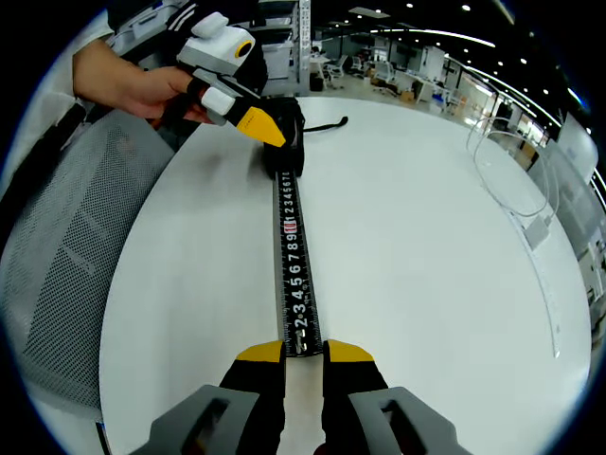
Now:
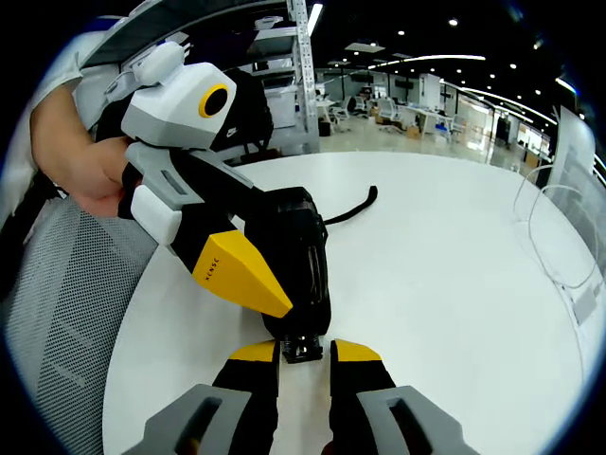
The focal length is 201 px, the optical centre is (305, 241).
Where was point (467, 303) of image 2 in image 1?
[404, 182]
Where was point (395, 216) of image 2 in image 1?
[357, 134]
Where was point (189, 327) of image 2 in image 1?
[207, 185]
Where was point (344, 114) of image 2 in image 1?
[338, 72]
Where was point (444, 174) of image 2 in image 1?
[411, 120]
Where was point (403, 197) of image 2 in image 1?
[368, 126]
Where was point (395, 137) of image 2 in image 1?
[388, 99]
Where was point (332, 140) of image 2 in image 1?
[324, 95]
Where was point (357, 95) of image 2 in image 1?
[355, 55]
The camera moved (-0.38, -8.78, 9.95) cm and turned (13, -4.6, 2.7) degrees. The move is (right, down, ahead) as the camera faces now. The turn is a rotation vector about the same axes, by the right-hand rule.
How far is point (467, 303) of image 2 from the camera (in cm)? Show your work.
In image 1: (404, 182)
Lens distortion: too large to triangulate
Depth by eye ≈ 13.5 cm
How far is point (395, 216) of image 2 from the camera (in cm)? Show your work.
In image 1: (357, 134)
Lens distortion: too large to triangulate
Depth by eye ≈ 23.6 cm
